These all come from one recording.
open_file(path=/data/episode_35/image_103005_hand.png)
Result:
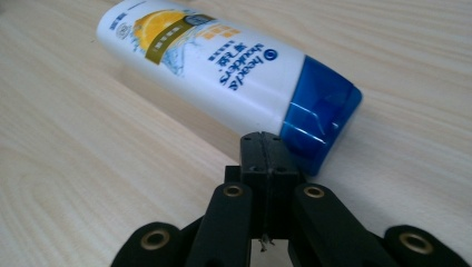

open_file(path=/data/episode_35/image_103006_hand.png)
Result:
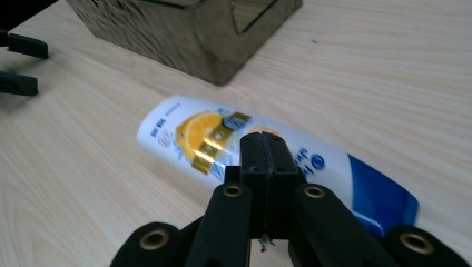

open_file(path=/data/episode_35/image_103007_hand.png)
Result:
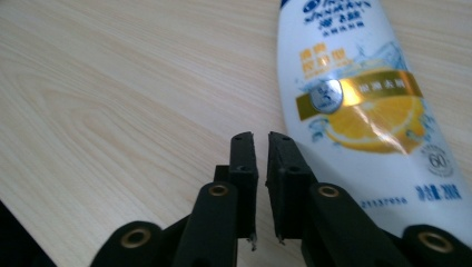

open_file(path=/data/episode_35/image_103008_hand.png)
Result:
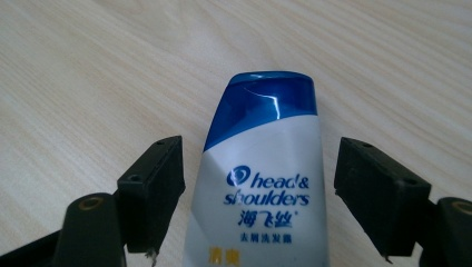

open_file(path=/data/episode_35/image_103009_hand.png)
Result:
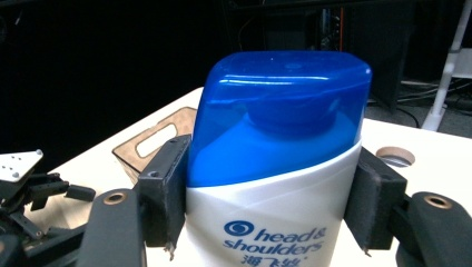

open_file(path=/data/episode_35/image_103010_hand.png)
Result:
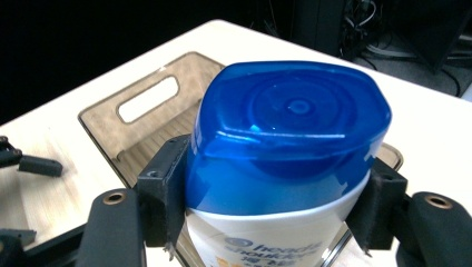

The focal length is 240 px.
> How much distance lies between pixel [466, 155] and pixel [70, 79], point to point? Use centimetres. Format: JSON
{"estimate_cm": 105.7}
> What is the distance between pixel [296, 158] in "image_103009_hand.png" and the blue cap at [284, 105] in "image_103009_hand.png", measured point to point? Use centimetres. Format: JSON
{"estimate_cm": 1.6}
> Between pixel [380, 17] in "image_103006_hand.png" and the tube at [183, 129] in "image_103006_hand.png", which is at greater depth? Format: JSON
{"estimate": "pixel [380, 17] in \"image_103006_hand.png\""}
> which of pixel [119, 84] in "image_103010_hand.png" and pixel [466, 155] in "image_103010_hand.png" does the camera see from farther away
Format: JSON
{"estimate": "pixel [119, 84] in \"image_103010_hand.png\""}
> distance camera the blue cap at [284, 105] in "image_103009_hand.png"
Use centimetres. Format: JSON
{"estimate_cm": 6.0}
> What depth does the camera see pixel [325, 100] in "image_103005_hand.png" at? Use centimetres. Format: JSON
{"estimate_cm": 10.5}
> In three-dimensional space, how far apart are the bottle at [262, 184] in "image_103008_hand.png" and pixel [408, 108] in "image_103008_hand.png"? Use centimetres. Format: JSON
{"estimate_cm": 10.8}
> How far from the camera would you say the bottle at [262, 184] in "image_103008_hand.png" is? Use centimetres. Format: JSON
{"estimate_cm": 9.3}
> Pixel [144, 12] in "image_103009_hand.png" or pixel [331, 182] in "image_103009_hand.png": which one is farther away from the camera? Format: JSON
{"estimate": "pixel [144, 12] in \"image_103009_hand.png\""}
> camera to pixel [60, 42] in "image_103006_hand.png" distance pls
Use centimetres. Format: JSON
{"estimate_cm": 36.7}
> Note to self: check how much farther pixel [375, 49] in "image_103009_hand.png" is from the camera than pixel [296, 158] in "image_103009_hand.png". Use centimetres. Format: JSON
{"estimate_cm": 133.3}
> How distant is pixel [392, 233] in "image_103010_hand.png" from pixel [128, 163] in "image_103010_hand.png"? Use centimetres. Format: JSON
{"estimate_cm": 28.9}
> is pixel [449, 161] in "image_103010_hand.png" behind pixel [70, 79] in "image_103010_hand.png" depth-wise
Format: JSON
{"estimate": false}
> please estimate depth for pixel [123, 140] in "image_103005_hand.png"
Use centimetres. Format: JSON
{"estimate_cm": 15.3}
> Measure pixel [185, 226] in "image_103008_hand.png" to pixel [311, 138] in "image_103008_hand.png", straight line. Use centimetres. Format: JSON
{"estimate_cm": 7.7}
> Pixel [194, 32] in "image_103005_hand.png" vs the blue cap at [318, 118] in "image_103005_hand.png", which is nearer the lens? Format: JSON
{"estimate": "blue cap at [318, 118] in \"image_103005_hand.png\""}
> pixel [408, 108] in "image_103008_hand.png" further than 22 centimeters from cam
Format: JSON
{"estimate": false}
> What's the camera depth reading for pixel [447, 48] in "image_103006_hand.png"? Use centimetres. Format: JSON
{"estimate_cm": 19.1}
